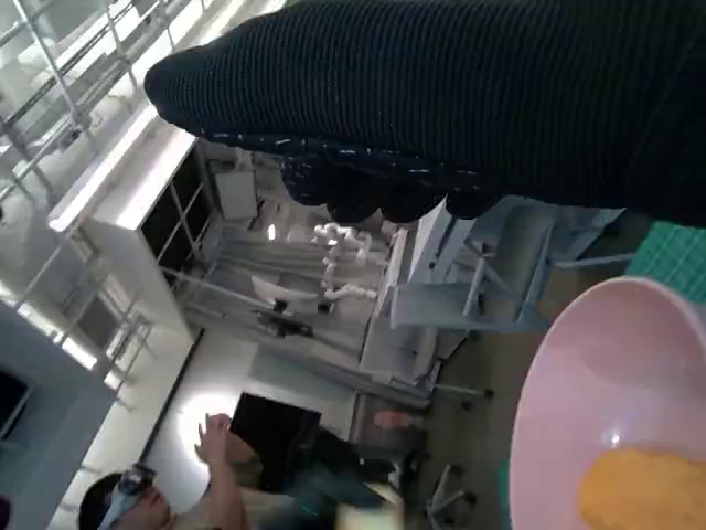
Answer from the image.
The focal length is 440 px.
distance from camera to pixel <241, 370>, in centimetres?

429.7 cm

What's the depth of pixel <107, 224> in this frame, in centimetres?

301.2 cm

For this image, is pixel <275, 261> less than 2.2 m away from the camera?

Nope

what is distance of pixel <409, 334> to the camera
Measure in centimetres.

322.5 cm

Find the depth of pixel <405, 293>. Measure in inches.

70.0 in

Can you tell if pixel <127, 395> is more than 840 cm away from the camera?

Nope

